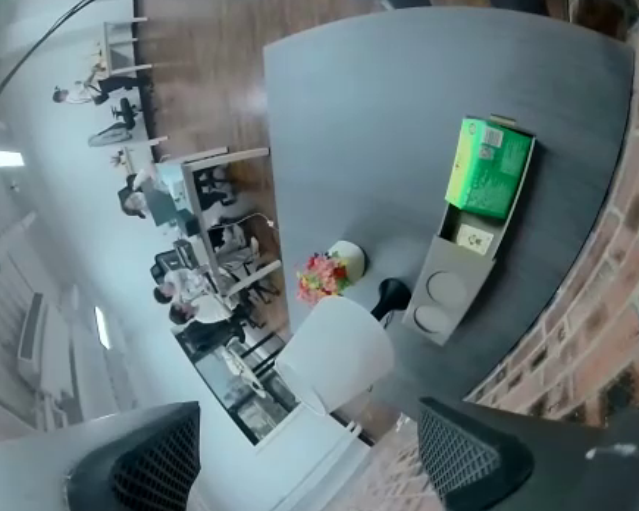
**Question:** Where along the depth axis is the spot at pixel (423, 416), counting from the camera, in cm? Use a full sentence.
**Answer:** From the lens, the spot at pixel (423, 416) is about 7.1cm away.

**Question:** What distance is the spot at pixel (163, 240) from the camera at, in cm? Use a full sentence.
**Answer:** Seen from the camera, the spot at pixel (163, 240) lies at a depth of 420.1cm.

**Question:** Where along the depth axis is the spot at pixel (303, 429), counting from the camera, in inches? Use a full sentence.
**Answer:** The spot at pixel (303, 429) is at a depth of 115.9in.

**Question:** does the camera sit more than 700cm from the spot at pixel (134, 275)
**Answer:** No

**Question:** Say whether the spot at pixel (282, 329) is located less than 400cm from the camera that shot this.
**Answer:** Yes

